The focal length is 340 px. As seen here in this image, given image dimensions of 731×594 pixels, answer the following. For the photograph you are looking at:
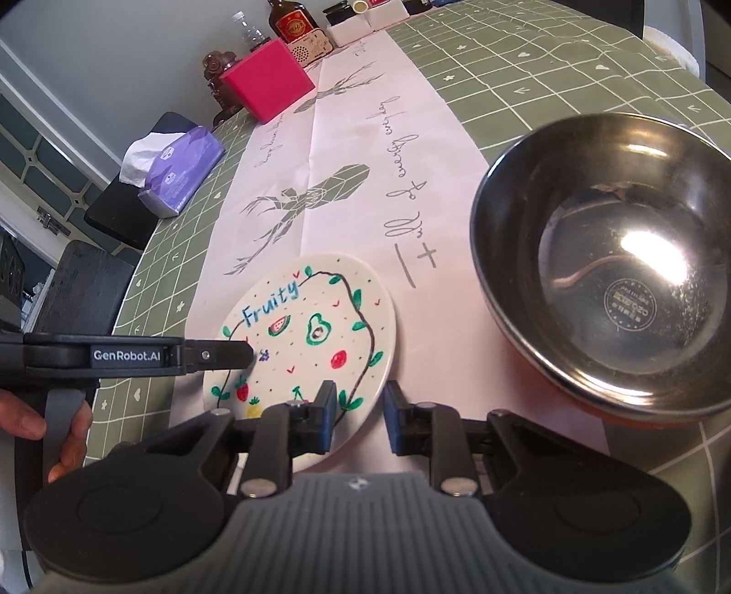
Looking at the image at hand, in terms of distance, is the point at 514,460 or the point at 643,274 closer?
the point at 514,460

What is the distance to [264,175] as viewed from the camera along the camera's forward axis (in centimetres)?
39.5

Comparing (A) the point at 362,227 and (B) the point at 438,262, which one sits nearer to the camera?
(B) the point at 438,262

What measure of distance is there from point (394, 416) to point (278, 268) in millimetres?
179

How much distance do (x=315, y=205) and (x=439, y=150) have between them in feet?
0.390

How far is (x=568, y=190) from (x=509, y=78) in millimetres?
247

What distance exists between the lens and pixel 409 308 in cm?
19.4

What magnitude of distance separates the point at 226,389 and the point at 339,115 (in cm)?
34.8

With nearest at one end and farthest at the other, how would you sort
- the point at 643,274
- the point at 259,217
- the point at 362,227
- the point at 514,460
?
the point at 514,460 < the point at 643,274 < the point at 362,227 < the point at 259,217

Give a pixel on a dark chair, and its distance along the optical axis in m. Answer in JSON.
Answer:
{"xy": [82, 292], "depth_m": 0.427}

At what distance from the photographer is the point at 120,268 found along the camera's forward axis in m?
0.488

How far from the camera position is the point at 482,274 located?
0.325ft

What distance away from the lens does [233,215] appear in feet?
1.233

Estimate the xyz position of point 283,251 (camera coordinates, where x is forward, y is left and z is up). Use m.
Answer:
(0.281, 0.064, 0.048)

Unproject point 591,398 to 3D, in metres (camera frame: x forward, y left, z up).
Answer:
(0.068, -0.057, -0.022)

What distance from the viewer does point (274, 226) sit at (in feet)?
1.033

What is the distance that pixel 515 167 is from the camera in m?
0.118

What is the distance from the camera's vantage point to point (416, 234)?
21.9 cm
